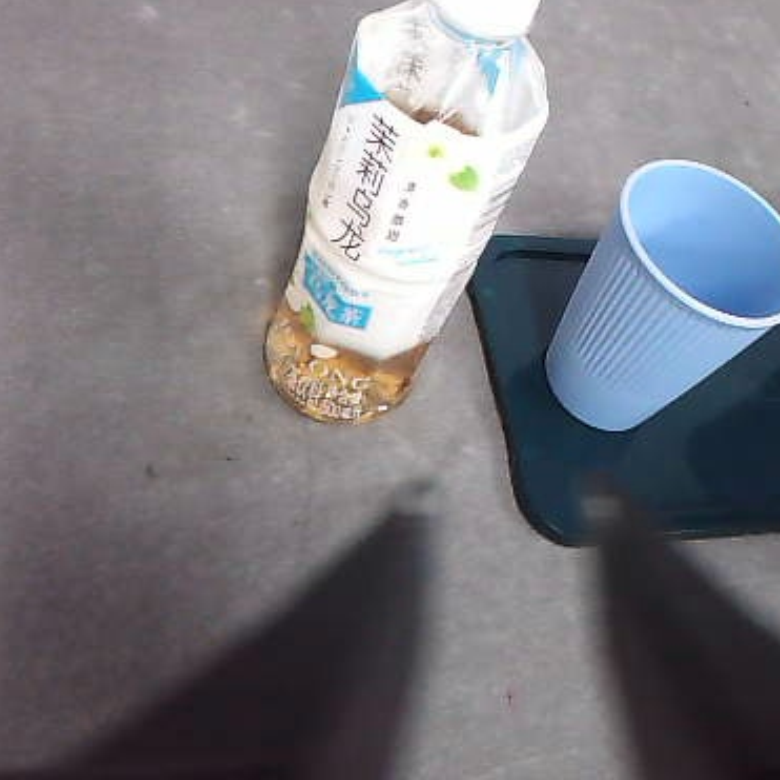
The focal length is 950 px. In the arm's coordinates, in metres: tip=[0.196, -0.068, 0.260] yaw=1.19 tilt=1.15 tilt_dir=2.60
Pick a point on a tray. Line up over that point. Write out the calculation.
Tray: pixel (755, 453)
Where the gripper would land: below the picture
Gap right in the picture ≈ 0.197 m
Gap up in the picture ≈ 0.190 m
Picture right, in the arm's axes = (cos(yaw), sin(yaw)) = (cos(1.19), sin(1.19)) = (0.372, 0.928)
Picture up, in the arm's axes = (-sin(yaw), cos(yaw)) = (-0.928, 0.372)
Move = gap right · picture right + gap up · picture up = 0.197 · (0.372, 0.928) + 0.190 · (-0.928, 0.372) = (-0.103, 0.253) m
New position = tip + move = (0.196, -0.068) + (-0.103, 0.253) = (0.093, 0.185) m
Length of the move = √((-0.103)² + 0.253²) = 0.273 m
Already lined up (within 0.02 m)? 0.273 ≥ 0.02, so no
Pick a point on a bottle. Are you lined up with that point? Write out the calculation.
Bottle: pixel (442, 101)
Where the gripper would land: below the picture
Gap right in the picture ≈ -0.003 m
Gap up in the picture ≈ 0.160 m
Picture right, in the arm's axes = (cos(yaw), sin(yaw)) = (cos(1.19), sin(1.19)) = (0.372, 0.928)
Picture up, in the arm's axes = (-sin(yaw), cos(yaw)) = (-0.928, 0.372)
Move = gap right · picture right + gap up · picture up = -0.003 · (0.372, 0.928) + 0.160 · (-0.928, 0.372) = (-0.150, 0.057) m
New position = tip + move = (0.196, -0.068) + (-0.150, 0.057) = (0.046, -0.011) m
Length of the move = √((-0.150)² + 0.057²) = 0.160 m
Lined up (within 0.02 m)? 0.160 ≥ 0.02, so no
